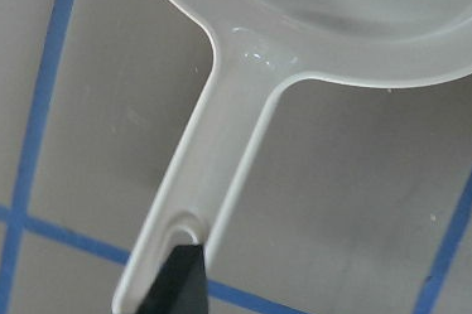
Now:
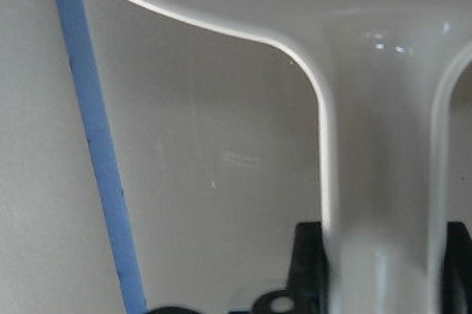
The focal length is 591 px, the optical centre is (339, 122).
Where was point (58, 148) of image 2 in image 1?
[16, 64]
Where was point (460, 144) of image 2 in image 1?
[283, 161]
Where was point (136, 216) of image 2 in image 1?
[50, 131]
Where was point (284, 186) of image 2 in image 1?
[161, 147]
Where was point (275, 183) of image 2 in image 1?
[156, 143]
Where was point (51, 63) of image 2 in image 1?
[38, 8]
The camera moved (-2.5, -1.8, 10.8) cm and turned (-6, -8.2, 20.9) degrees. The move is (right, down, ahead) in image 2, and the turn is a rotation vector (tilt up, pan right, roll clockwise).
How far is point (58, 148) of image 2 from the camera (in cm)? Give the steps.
In image 1: (16, 64)
Lens distortion: small
Corrected for the turn = (16, 64) rotated by (6, 8.2, -20.9) degrees = (105, 106)
Disparity in x = 105 - 58 = 47 px
Pixels from centre = 105 - 339 = -234 px
Depth = (focal length * move right - pixels from centre * move ahead) / disparity = (591 * (-2.5) - (-234) * 10.8) / 47 = (-1477.5 - (-2527.2)) / 47 = 1049.7 / 47 = 22.3 cm
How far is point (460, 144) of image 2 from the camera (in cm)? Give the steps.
In image 1: (283, 161)
Lens distortion: small
Corrected for the turn = (283, 161) rotated by (6, 8.2, -20.9) degrees = (372, 102)
Disparity in x = 372 - 460 = -88 px
Pixels from centre = 372 - 339 = 33 px
Depth = (focal length * move right - pixels from centre * move ahead) / disparity = (591 * (-2.5) - 33 * 10.8) / (-88) = (-1477.5 - 356.4) / (-88) = -1833.9 / (-88) = 20.8 cm
